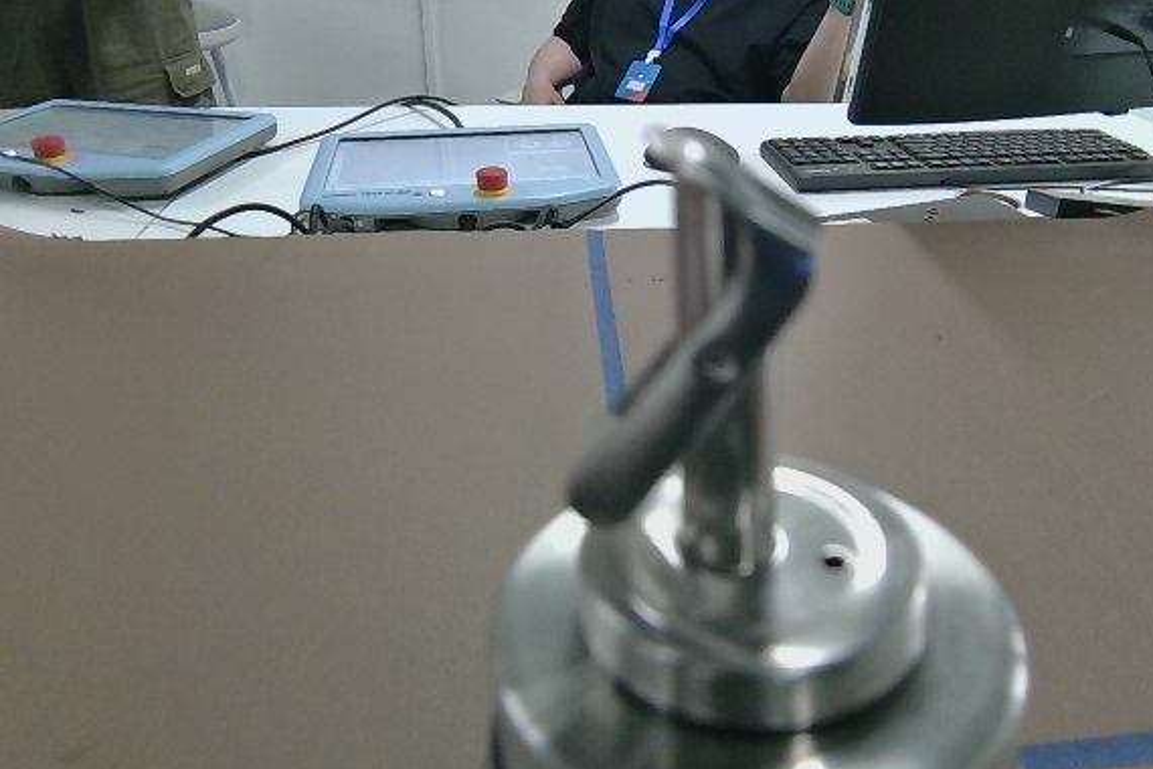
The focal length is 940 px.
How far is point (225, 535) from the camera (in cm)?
34.0
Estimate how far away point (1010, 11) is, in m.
0.71
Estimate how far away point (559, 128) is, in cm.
104.8
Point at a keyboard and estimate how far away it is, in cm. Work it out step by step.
Pixel: (1036, 156)
Edge pixels: (772, 166), (1146, 152)
Size in the image = sqrt((1146 - 772)^2 + (166 - 152)^2) = 374 px
Actual size: about 43.4 cm
Depth = focal length * actual size / size in the image = 940 * 43.4 / 374 = 109.1 cm
